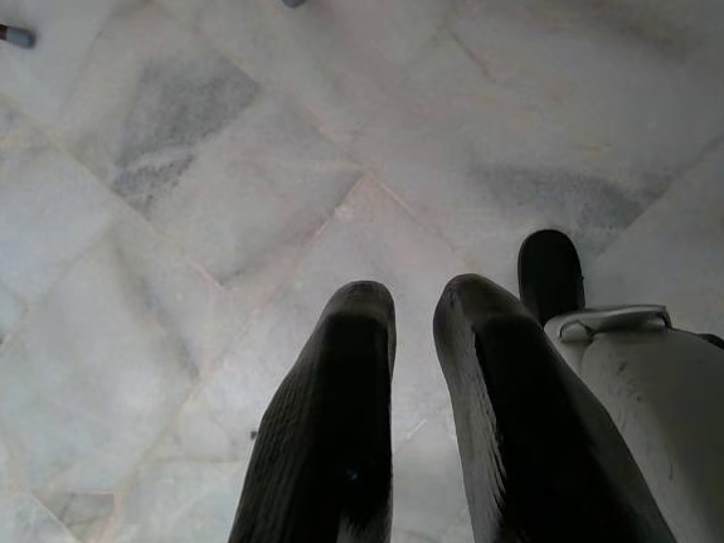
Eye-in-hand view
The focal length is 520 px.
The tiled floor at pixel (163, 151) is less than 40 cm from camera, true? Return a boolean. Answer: false
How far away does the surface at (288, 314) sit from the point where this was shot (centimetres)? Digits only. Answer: 69
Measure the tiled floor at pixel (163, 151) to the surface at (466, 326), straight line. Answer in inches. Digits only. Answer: 29
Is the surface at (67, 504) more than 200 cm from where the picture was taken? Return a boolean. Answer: false
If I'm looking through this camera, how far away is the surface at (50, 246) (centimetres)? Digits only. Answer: 78
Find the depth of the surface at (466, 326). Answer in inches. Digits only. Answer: 3
